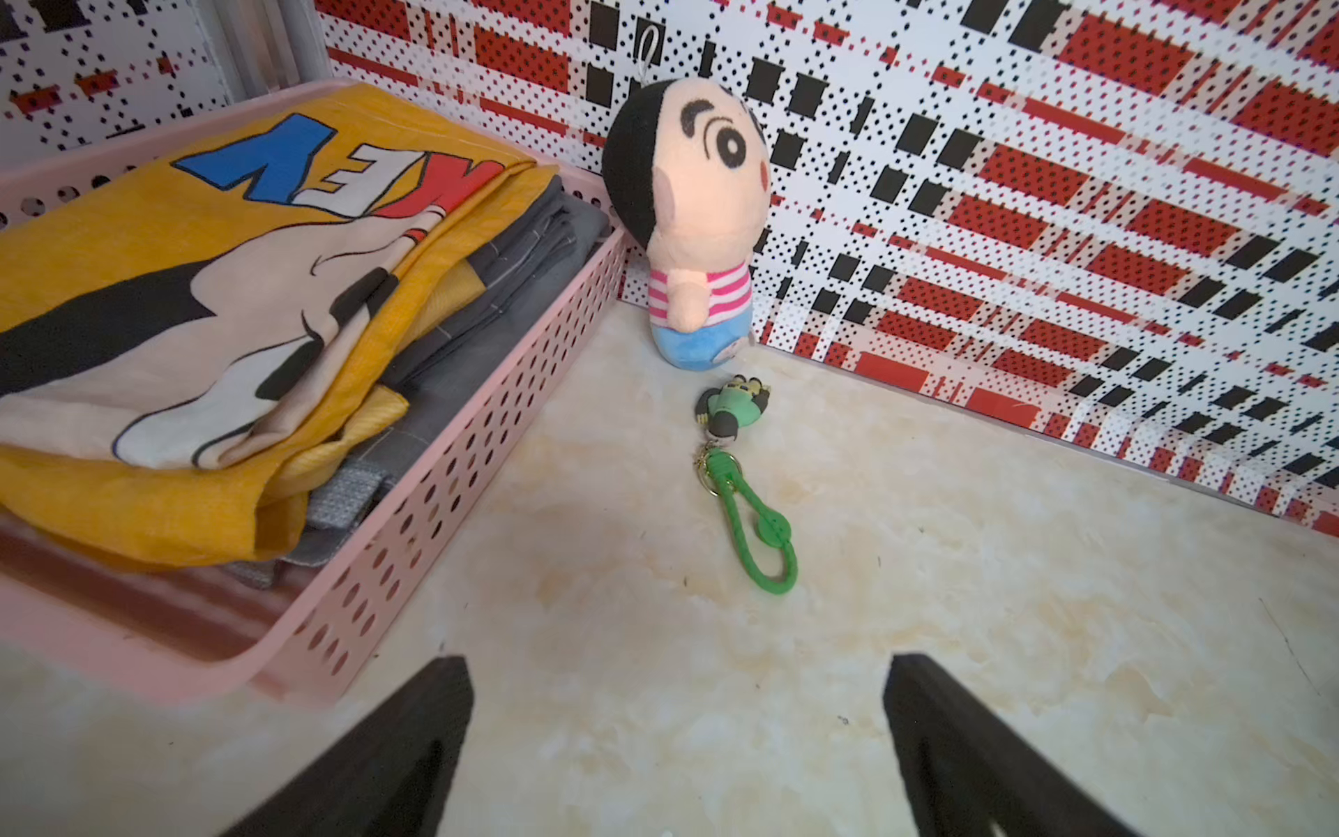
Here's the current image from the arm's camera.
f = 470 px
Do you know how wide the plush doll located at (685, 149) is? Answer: About 0.09 m across.
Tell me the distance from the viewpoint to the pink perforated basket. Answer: The depth is 0.12 m.
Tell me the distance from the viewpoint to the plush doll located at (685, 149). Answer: 0.25 m, roughly.
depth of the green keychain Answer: About 0.33 m.
